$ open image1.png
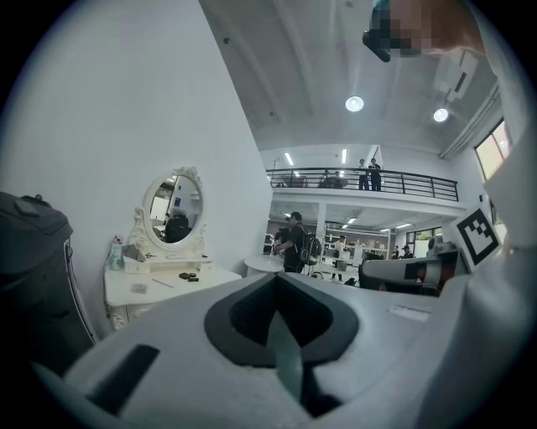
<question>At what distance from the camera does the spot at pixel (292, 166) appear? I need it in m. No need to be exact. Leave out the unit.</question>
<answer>5.6</answer>
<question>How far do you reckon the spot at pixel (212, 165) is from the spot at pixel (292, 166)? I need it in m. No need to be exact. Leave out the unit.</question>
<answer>5.0</answer>
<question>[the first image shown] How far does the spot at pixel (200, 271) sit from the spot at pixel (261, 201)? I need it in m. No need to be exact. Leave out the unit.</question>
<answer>1.5</answer>
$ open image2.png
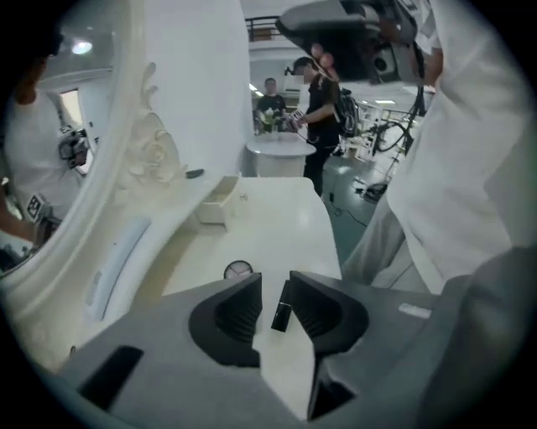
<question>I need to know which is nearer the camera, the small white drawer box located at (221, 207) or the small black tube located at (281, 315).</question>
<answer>small black tube</answer>
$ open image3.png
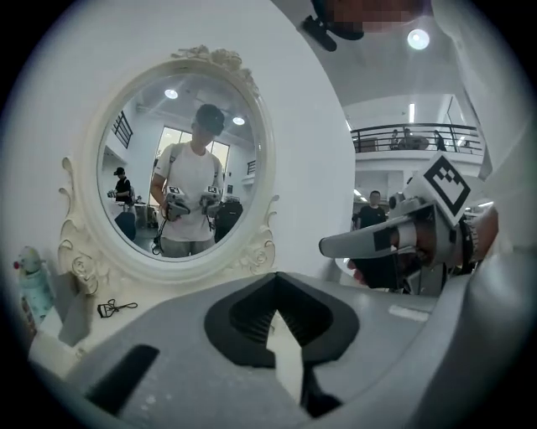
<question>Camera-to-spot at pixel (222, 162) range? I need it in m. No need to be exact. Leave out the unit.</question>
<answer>0.4</answer>
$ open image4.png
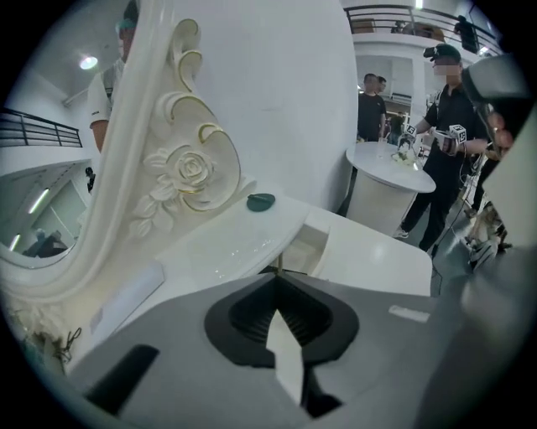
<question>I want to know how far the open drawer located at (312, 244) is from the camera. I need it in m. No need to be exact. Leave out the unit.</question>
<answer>0.2</answer>
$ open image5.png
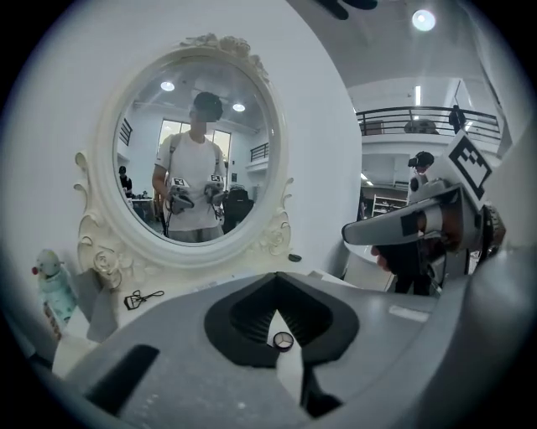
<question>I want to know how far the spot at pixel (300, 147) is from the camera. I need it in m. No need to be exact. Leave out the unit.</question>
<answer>0.5</answer>
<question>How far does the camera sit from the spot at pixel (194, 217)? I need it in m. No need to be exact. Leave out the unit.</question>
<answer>0.3</answer>
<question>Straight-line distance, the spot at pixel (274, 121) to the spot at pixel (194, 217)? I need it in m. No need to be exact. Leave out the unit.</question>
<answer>0.4</answer>
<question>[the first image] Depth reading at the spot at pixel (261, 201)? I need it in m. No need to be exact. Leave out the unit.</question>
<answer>2.2</answer>
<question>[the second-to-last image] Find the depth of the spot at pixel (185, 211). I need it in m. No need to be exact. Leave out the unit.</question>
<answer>0.2</answer>
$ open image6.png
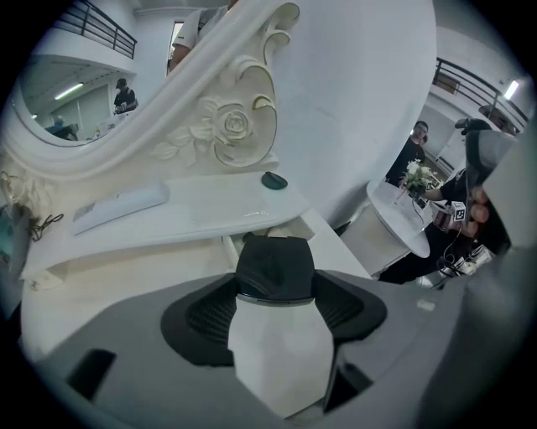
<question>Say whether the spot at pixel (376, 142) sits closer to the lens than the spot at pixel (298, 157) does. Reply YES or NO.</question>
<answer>NO.</answer>
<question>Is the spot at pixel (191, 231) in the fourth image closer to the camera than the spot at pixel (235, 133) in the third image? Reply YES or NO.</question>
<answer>YES.</answer>
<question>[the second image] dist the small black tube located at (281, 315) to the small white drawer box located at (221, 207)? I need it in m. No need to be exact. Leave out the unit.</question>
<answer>0.2</answer>
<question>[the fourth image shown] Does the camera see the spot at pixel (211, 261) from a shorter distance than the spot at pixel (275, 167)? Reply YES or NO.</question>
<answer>YES.</answer>
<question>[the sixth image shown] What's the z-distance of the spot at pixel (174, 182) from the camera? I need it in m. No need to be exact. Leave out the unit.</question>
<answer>0.2</answer>
